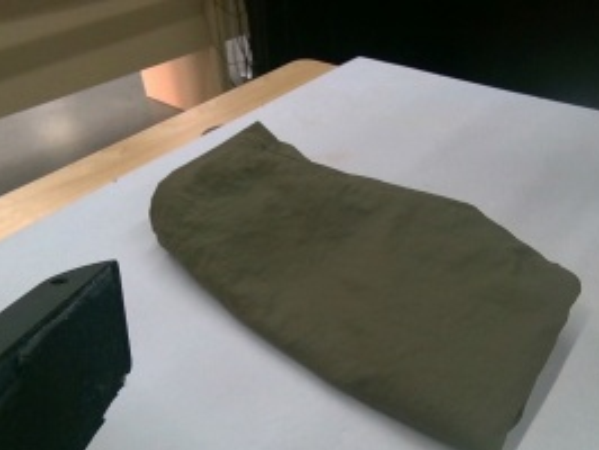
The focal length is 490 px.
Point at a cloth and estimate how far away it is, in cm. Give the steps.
Location: (356, 264)
Edge pixels: (162, 181), (542, 365)
Size in pixels = √((542 - 162)² + (365 - 181)²) = 422 px
Actual size ≈ 26.9 cm
Depth = focal length × actual size / size in pixels = 490 × 26.9 / 422 = 31.2 cm
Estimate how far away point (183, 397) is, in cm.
27.3
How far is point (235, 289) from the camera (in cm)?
30.7
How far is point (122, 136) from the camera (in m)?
1.998
